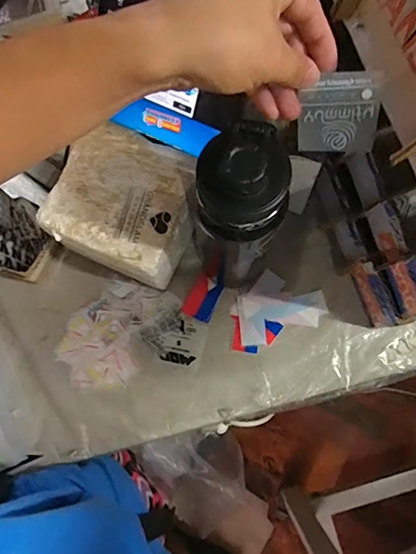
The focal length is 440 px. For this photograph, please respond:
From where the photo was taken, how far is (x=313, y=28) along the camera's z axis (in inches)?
11.30

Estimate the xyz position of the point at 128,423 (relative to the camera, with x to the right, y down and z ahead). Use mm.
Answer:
(-94, 173, 524)

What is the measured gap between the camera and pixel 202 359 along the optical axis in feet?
1.759

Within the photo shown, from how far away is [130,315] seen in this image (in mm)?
548

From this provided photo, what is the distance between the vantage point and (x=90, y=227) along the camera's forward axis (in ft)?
1.480

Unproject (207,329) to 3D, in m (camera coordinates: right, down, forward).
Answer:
(-0.001, 0.064, 0.545)

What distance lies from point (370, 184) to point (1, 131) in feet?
1.158

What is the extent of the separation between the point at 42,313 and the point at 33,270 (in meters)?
0.063

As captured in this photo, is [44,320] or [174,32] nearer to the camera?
[174,32]

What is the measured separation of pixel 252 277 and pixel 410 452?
35.04 inches

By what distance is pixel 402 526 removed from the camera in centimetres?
108.3

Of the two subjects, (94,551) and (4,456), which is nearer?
(94,551)

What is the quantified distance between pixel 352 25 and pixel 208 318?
1.112 ft

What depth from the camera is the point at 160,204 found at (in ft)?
1.487

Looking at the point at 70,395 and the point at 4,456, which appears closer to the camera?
the point at 4,456

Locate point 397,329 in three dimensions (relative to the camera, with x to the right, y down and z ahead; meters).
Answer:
(0.228, 0.064, 0.536)

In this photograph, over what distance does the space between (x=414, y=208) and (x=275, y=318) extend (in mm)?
199

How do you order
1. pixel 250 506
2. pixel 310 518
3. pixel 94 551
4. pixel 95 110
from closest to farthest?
pixel 95 110
pixel 94 551
pixel 310 518
pixel 250 506

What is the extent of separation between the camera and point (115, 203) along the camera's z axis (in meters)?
0.454

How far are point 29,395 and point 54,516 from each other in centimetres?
26.0

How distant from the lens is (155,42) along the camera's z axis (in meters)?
0.233

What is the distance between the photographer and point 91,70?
0.781 feet

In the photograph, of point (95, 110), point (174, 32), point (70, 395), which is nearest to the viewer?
point (174, 32)
